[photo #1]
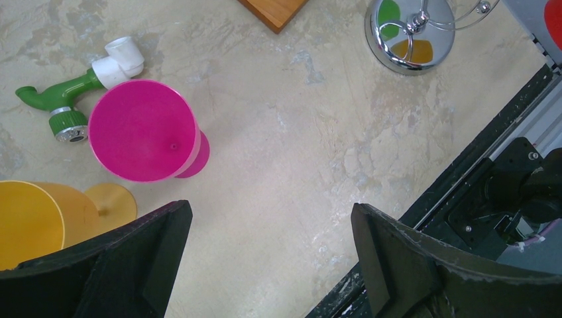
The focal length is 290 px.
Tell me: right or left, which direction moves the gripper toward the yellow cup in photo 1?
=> left
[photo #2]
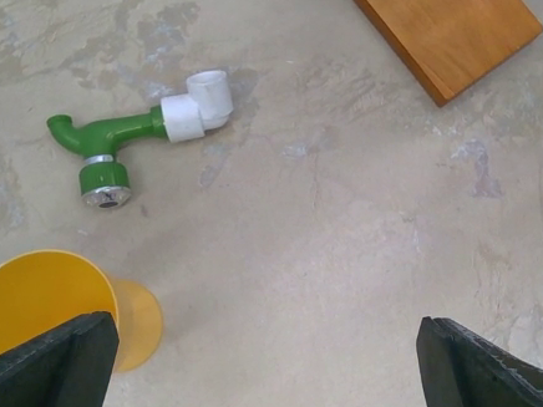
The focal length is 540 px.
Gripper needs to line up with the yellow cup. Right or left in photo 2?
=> left
